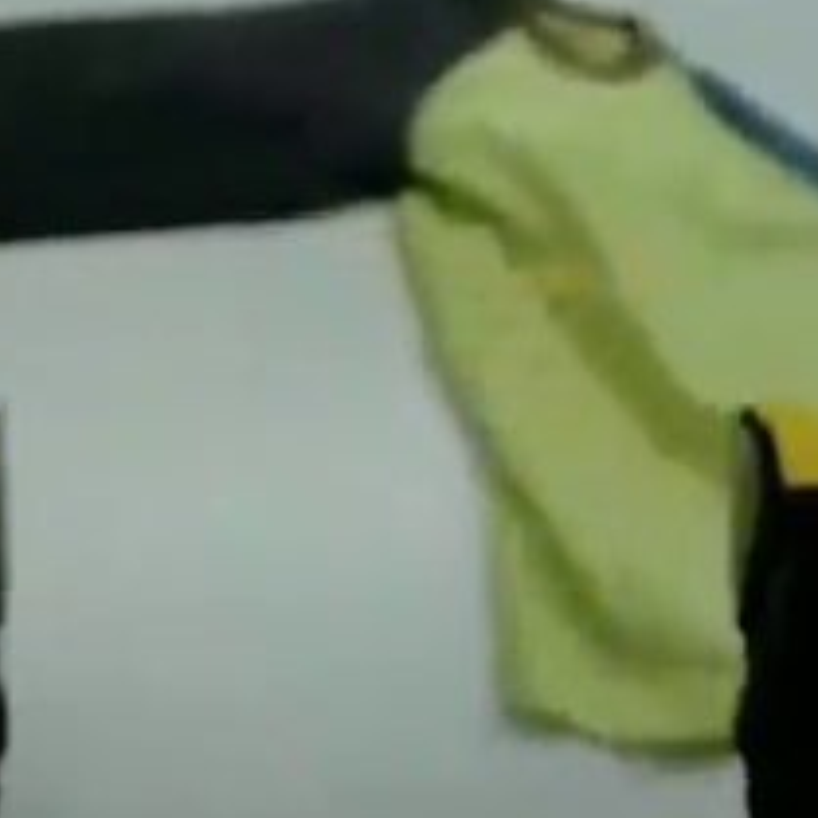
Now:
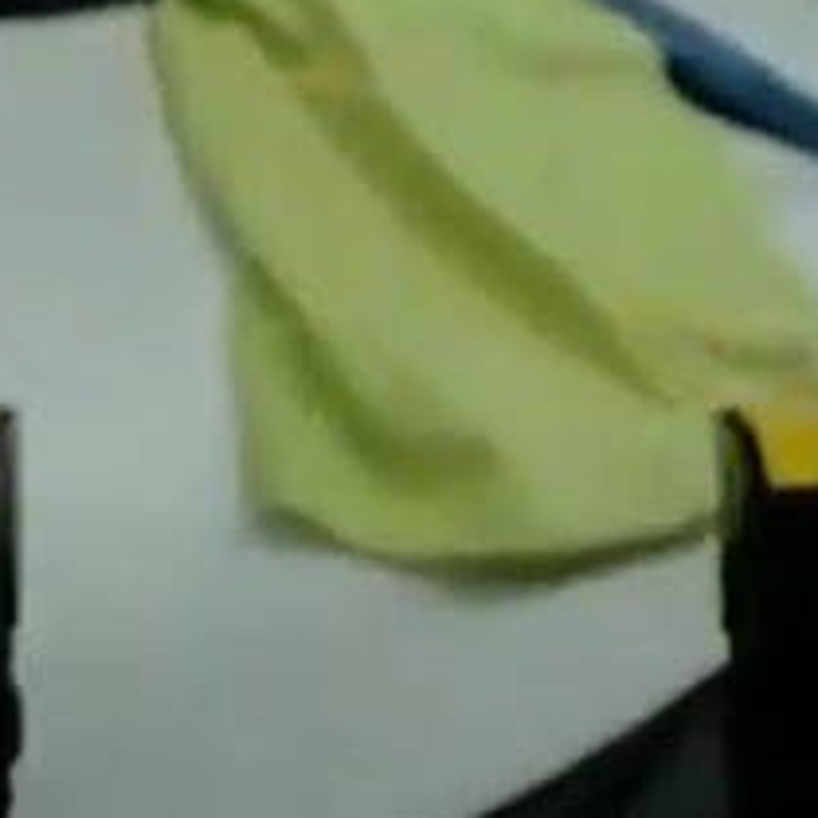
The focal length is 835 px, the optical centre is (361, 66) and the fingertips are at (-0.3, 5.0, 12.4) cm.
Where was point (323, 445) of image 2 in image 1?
[568, 642]
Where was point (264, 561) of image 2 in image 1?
[511, 751]
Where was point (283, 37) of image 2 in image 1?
[522, 234]
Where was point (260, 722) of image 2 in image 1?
out of view
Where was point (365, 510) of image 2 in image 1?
[601, 698]
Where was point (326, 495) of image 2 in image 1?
[569, 687]
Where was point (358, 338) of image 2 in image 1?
[593, 535]
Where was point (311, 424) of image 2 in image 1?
[559, 625]
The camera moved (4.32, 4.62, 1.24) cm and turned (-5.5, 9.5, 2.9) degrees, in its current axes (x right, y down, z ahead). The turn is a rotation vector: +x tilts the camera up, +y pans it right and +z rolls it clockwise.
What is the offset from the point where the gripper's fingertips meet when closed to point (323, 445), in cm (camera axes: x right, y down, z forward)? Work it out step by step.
Match in image 1: (568, 642)
Lens distortion: too large to triangulate
Depth by eye: about 20.7 cm
Right of the camera: about -1.0 cm
Down from the camera: about 10.2 cm
Offset = (right, down, depth) - fingertips = (-1.0, 10.2, 20.7) - (-0.3, 5.0, 12.4) = (-0.7, 5.2, 8.3) cm
Between the fingers? no
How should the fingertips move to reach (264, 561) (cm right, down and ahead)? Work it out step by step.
Match in image 1: (511, 751)
Lens distortion: too large to triangulate
Depth by eye: about 18.0 cm
Right of the camera: about -2.4 cm
Down from the camera: about 12.3 cm
Offset = (right, down, depth) - fingertips = (-2.4, 12.3, 18.0) - (-0.3, 5.0, 12.4) = (-2.1, 7.3, 5.6) cm
Between the fingers? no
